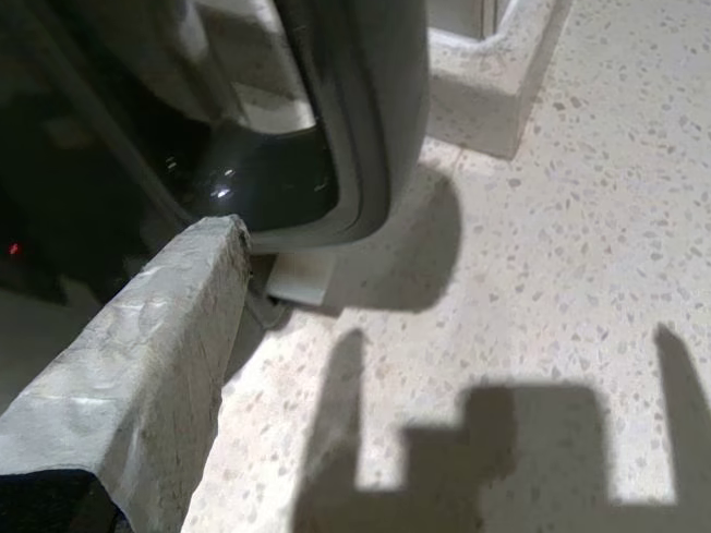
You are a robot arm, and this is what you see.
camera to the counter at column 683, row 144 distance pls
Reply in plain English. It's roughly 251 millimetres from the lens.
At what distance from the camera does pixel column 116, row 366 appear? Reply in plain English. Depth: 92 millimetres.
Depth to pixel column 290, row 483, please. Reply in plain English. It's roughly 219 millimetres from the lens.
Using depth, how far is the counter at column 683, row 144 from pixel column 116, row 366? Reply in plain English. I get 228 millimetres.
how far away is pixel column 418, row 414 from the camera in this shot
Reply in plain English. Approximately 222 millimetres.
Using depth, how far is pixel column 641, row 395 from pixel column 525, row 511? Reply in plain English. roughly 52 millimetres
